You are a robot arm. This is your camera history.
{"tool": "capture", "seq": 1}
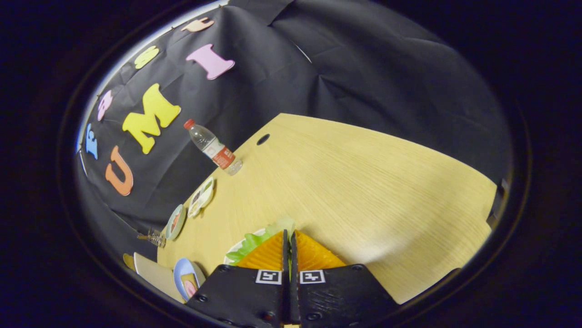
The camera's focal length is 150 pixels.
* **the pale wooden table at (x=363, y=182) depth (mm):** 181
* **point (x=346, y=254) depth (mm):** 122
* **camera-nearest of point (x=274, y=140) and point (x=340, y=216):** point (x=340, y=216)
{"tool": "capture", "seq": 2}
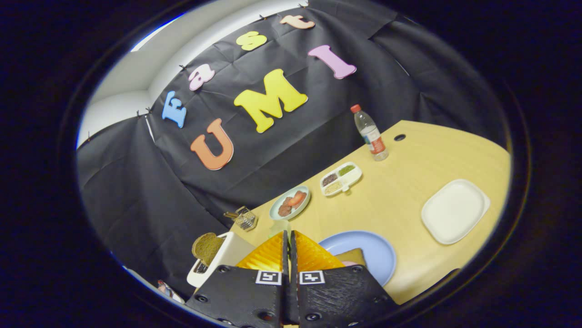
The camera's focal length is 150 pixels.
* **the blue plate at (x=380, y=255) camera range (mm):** 181
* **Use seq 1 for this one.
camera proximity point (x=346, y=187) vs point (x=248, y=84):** point (x=346, y=187)
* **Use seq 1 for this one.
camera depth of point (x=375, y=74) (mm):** 401
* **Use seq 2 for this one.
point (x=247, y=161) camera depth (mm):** 863
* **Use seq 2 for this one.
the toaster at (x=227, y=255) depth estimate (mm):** 214
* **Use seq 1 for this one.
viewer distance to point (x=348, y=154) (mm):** 235
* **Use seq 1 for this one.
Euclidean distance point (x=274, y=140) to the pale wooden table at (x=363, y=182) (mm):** 343
